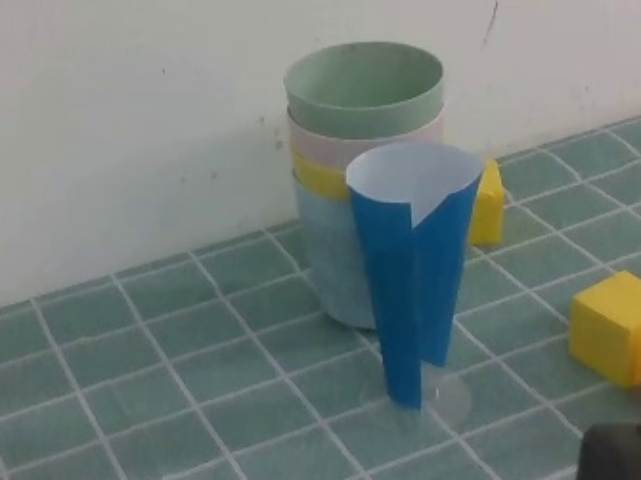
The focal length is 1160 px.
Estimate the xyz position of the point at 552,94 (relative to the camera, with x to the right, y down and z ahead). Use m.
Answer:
(0.154, -0.098, 0.797)

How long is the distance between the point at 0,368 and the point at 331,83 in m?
0.239

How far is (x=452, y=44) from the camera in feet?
2.415

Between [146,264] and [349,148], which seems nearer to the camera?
[349,148]

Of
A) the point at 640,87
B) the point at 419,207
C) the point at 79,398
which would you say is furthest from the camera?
the point at 640,87

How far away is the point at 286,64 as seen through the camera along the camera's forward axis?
0.685 metres

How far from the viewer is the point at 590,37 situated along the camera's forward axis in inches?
30.93

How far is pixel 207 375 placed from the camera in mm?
619

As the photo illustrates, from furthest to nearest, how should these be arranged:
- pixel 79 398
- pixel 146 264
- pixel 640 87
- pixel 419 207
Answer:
pixel 640 87
pixel 146 264
pixel 79 398
pixel 419 207

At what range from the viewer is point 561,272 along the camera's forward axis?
0.692m

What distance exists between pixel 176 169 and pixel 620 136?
33.4 cm

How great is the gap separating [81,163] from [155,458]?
186 millimetres

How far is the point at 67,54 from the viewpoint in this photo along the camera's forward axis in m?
0.618

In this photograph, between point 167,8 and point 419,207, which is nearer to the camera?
point 419,207

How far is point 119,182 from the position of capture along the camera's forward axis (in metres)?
0.677

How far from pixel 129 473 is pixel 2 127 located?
203 mm

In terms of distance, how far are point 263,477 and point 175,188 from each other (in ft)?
0.702

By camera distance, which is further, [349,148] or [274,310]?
[274,310]

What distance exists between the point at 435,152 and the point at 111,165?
0.698 ft

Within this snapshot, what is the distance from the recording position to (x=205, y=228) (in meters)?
0.724

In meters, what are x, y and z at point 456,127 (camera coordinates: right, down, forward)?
(0.089, -0.074, 0.773)

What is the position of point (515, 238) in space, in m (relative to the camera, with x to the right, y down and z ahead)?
(0.119, -0.001, 0.728)

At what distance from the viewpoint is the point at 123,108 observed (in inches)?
25.65
